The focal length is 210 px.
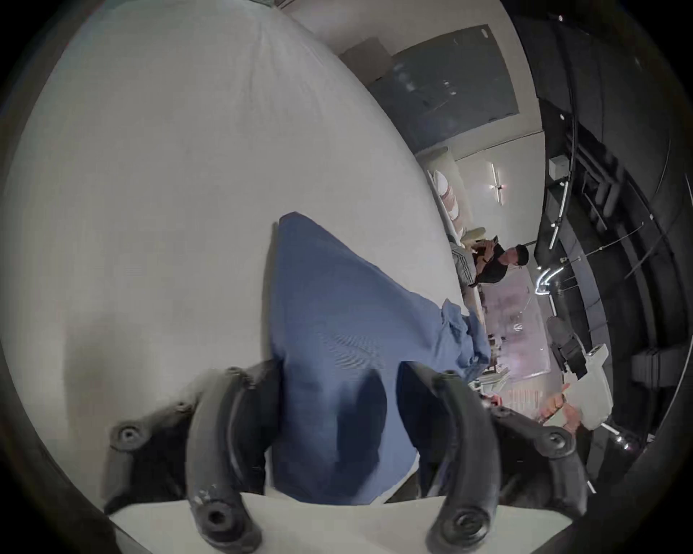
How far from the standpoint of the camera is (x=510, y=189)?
9.634 feet

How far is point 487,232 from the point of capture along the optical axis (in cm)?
417.7

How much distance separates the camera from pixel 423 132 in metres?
2.328

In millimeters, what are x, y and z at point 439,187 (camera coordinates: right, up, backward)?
(1309, 1268, -2536)

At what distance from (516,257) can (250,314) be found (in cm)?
217.1

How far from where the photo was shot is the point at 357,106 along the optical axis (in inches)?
15.23

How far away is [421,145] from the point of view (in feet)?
8.304

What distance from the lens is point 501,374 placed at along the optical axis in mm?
2534

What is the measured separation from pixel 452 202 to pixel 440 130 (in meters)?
1.133

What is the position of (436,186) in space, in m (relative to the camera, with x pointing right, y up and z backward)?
(1.263, 1.273, -2.534)

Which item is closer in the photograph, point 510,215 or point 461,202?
point 461,202

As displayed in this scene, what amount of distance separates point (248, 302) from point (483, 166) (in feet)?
12.899

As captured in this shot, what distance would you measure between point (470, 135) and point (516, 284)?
18.819 feet

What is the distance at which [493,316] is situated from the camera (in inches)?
235.08

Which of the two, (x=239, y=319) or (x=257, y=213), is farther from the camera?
(x=257, y=213)

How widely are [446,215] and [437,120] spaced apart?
4.767 feet

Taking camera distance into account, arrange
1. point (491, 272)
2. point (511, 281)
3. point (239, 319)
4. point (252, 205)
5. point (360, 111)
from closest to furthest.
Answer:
point (239, 319)
point (252, 205)
point (360, 111)
point (491, 272)
point (511, 281)

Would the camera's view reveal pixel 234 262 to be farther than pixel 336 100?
No

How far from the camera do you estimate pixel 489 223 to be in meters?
3.895

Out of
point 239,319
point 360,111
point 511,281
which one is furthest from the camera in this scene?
point 511,281

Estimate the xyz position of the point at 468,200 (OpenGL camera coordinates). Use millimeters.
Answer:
(2247, 1405, -3202)

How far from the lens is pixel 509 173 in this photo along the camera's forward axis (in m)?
2.619

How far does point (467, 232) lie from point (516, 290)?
3.714 m
